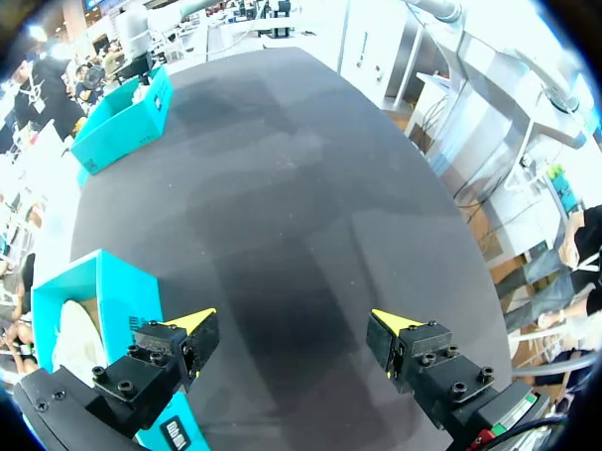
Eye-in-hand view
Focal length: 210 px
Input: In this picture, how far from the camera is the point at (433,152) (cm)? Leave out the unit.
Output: 70.3
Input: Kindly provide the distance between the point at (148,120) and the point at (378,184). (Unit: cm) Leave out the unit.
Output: 59.5
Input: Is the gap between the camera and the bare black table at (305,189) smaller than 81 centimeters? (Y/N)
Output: Y.
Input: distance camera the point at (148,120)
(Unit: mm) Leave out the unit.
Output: 396
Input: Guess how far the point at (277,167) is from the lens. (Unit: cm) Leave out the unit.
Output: 41.1
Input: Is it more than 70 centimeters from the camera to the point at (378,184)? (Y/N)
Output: N.
